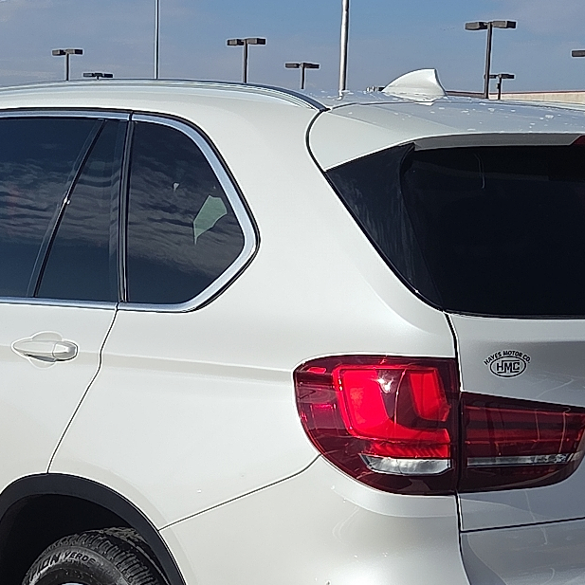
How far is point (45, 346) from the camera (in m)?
3.330
